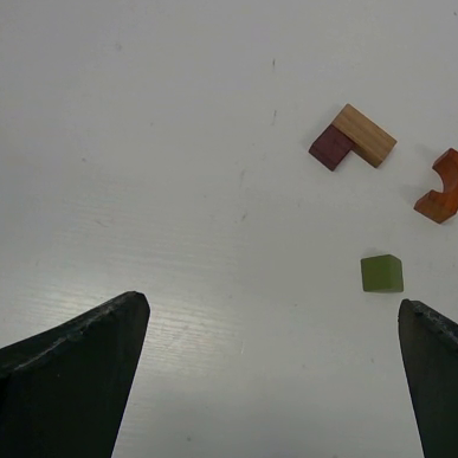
Input: Which way, up or down in the image, would the green block at column 380, row 275 have to slide to end up at the orange arch?
[A] up [B] down
Output: A
Input: From this view, does the green block at column 380, row 275 appear narrower than 8.1 centimetres?
[A] No [B] Yes
Output: B
Input: Which way does the green block at column 380, row 275 need to move, left or right, to be horizontally centred in the photo?
[A] left [B] right
Output: A
